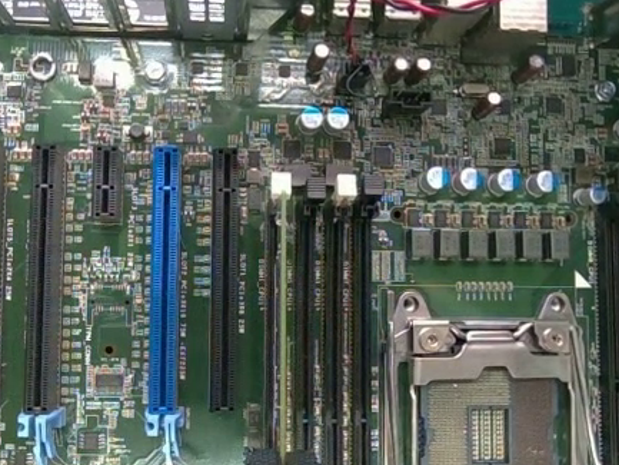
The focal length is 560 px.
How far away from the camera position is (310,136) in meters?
0.210

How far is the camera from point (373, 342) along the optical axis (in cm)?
20.4

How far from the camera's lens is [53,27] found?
0.194 metres

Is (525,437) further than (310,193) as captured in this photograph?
Yes

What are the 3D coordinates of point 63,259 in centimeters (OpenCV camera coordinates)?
(-8.6, 0.9, 19.0)

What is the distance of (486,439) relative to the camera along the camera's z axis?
206 millimetres

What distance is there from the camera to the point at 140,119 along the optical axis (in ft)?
0.657

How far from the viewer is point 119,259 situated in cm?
19.3

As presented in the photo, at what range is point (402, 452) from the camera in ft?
0.657

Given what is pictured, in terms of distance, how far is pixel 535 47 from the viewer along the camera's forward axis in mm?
228

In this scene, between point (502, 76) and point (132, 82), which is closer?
point (132, 82)

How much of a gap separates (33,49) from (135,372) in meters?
0.122

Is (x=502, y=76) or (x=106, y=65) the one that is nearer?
(x=106, y=65)

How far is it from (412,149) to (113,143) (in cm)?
11.0

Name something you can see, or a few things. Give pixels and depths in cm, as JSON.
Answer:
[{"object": "processor socket", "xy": [492, 417], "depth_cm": 20.7}]

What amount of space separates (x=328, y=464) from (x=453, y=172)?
0.380ft

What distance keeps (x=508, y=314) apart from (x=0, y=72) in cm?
20.5

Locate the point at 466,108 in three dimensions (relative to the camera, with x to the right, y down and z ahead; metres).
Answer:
(0.059, -0.047, 0.221)
